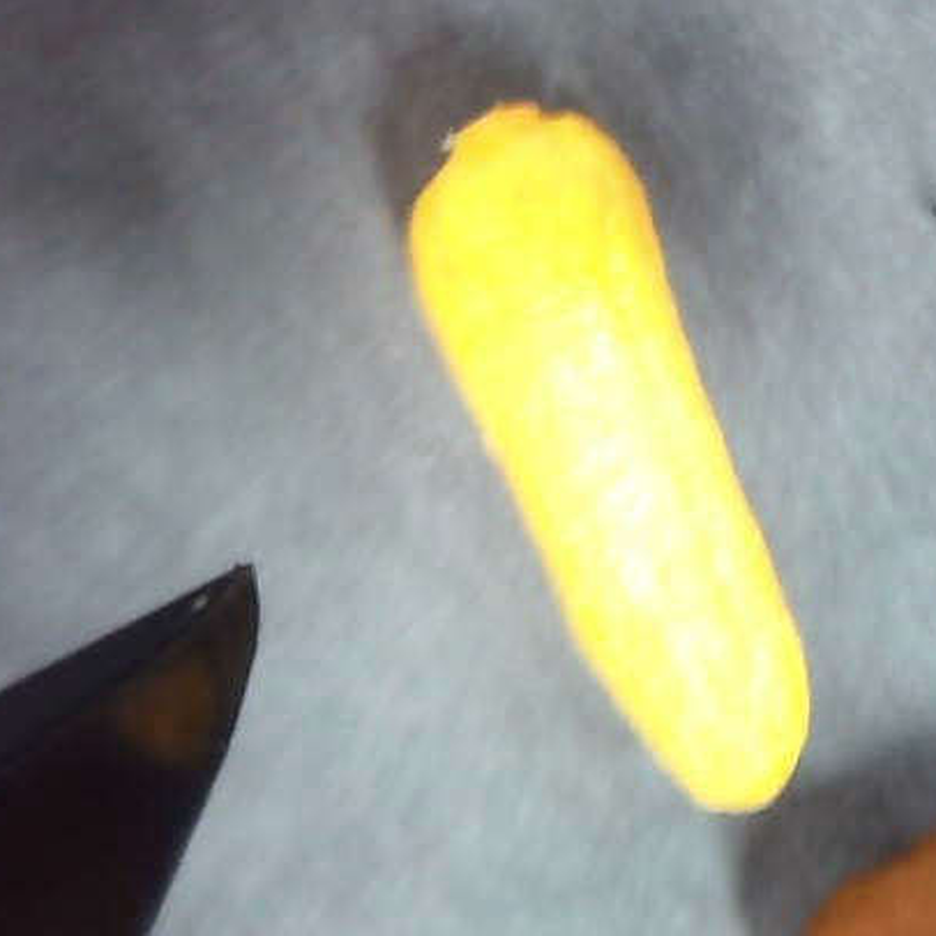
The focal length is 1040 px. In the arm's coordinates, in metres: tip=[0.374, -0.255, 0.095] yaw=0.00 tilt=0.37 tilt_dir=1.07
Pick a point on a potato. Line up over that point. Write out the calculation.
Potato: at (930, 895)
Where the gripper would land: (563, 530)
Offset right in the image ≈ 0.083 m
Offset up in the image ≈ -0.087 m
Image right, in the arm's axes = (cos(yaw), sin(yaw)) = (cos(0.00), sin(0.00)) = (1.000, 0.000)
Image up, in the arm's axes = (-sin(yaw), cos(yaw)) = (0.000, 1.000)
Move = offset right · image right + offset up · image up = 0.083 · (1.000, 0.000) + (-0.087) · (0.000, 1.000) = (0.083, -0.087) m
Target = tip + move = (0.374, -0.255) + (0.083, -0.087) = (0.457, -0.342) m
Length of the move = √(0.083² + (-0.087)²) = 0.120 m
Lined up before moving (within 0.02 m)? 0.120 ≥ 0.02, so no
